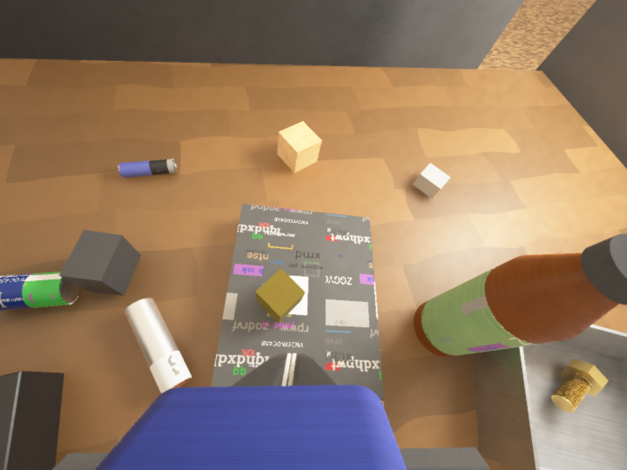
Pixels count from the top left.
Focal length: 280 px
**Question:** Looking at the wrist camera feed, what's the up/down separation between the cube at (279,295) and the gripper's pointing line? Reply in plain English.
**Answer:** For the arm to point straight at the cube at (279,295), its up/down shift in the gripper's own frame is 0.4 centimetres up.

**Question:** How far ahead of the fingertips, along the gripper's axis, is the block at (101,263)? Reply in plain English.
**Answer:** In the pointing direction, the distance still to close between the jaws and the block at (101,263) is 8.6 centimetres.

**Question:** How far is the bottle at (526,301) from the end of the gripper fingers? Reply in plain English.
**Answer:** The gap from the gripper tips to the bottle at (526,301) is around 13.1 centimetres.

